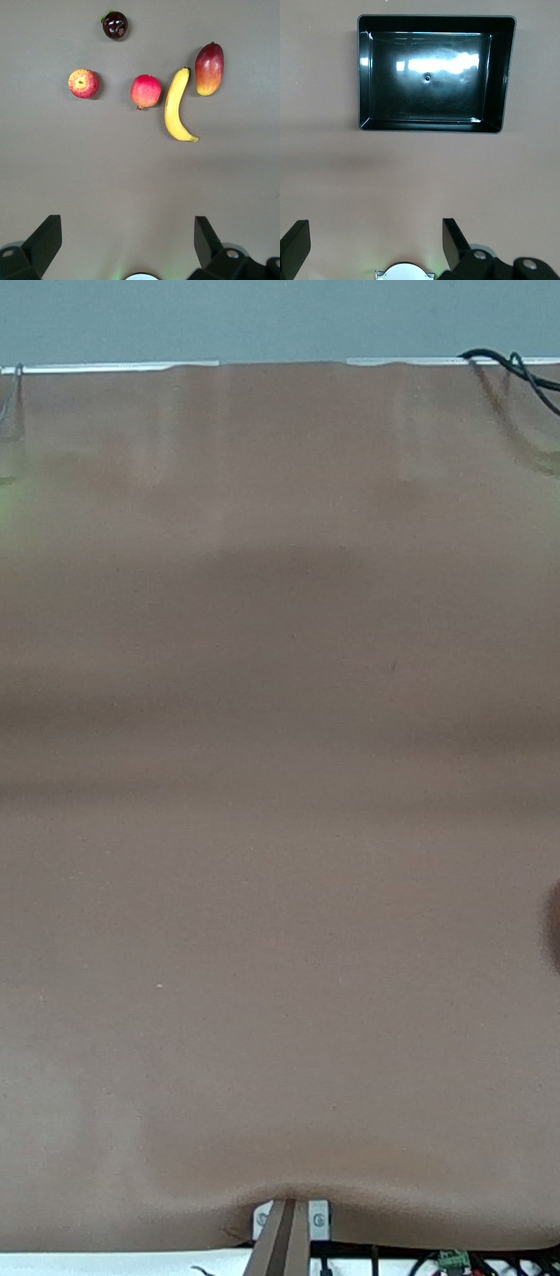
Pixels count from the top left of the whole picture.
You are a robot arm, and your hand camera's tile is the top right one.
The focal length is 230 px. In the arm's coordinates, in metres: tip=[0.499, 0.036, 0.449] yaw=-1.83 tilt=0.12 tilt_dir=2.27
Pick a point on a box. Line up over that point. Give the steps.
Box: pixel (364, 76)
Spot straight below the gripper: (396, 131)
Error right in the picture ≈ -0.078 m
Error up in the picture ≈ 0.128 m
Picture right, in the arm's axes = (cos(yaw), sin(yaw)) = (cos(-1.83), sin(-1.83)) = (-0.256, -0.967)
Picture up, in the arm's axes = (-sin(yaw), cos(yaw)) = (0.967, -0.256)
Move = error right × picture right + error up × picture up = -0.078 × (-0.256, -0.967) + 0.128 × (0.967, -0.256) = (0.144, 0.043) m
New position = tip + move = (0.499, 0.036) + (0.144, 0.043) = (0.643, 0.079) m
Length of the move = √(0.144² + 0.043²) = 0.150 m
Lined up before moving (within 0.02 m)? 0.150 ≥ 0.02, so no
